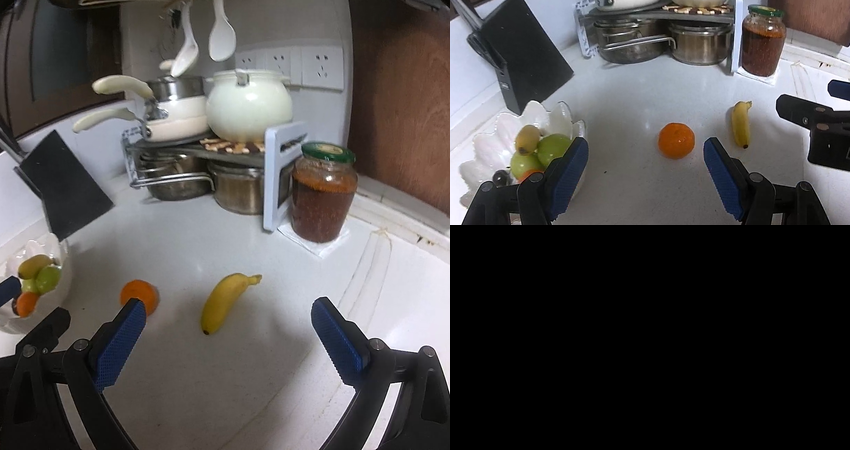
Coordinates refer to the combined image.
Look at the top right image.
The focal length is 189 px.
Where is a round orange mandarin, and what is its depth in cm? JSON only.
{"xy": [676, 140], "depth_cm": 21.4}
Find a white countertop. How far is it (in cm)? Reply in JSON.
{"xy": [648, 220], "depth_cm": 16.5}
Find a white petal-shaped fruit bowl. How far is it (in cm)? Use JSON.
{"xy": [495, 143], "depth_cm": 21.3}
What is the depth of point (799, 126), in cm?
23.2
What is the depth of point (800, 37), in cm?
37.4
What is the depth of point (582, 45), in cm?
49.0
